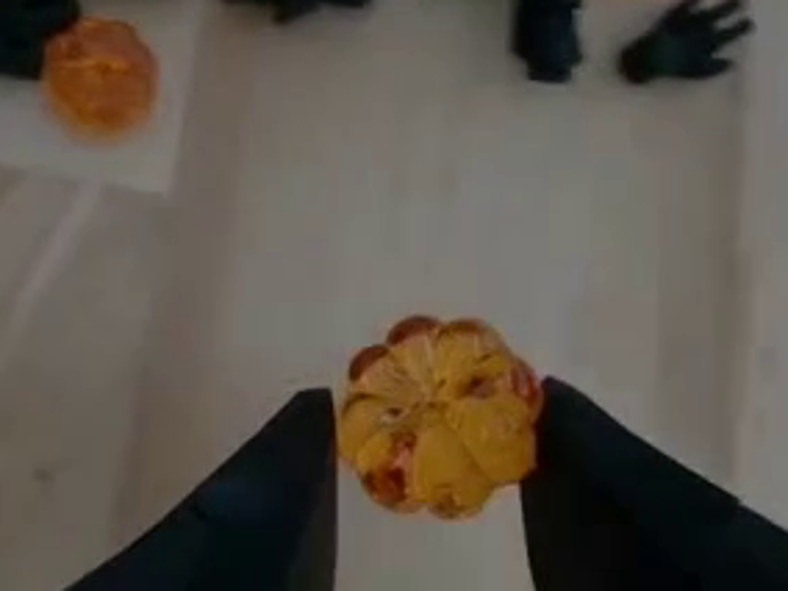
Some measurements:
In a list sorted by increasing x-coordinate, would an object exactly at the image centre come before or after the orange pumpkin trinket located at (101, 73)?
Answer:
after
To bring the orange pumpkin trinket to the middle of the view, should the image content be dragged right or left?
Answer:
right
